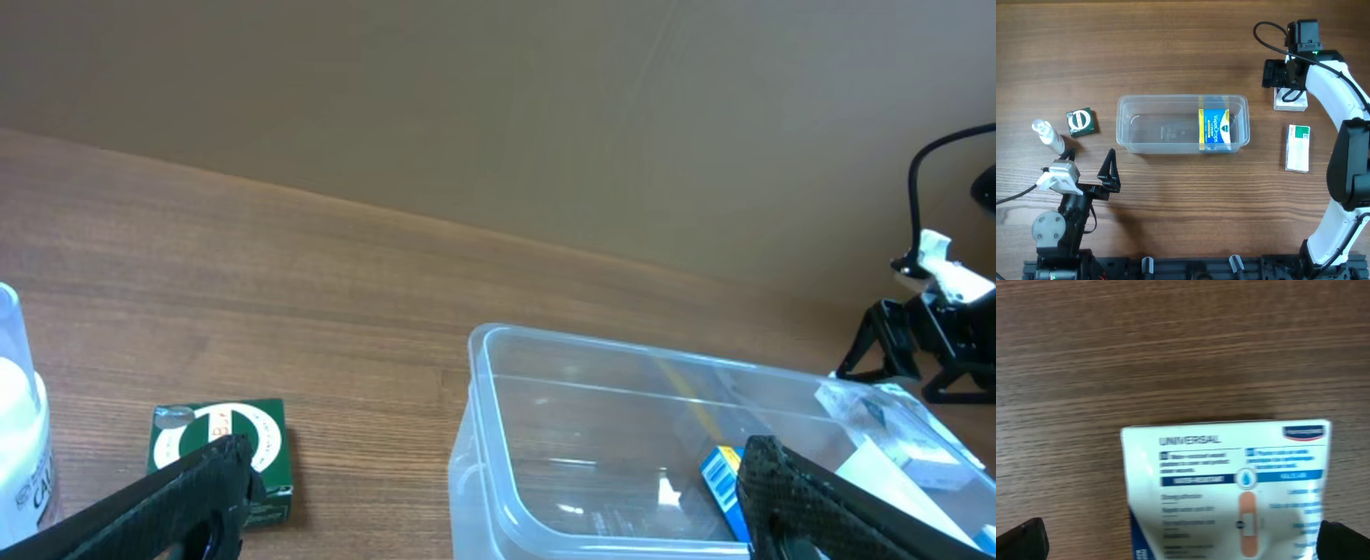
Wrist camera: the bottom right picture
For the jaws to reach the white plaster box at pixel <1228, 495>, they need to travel 0.6 inches to the right, 0.1 inches up and 0.6 inches forward.
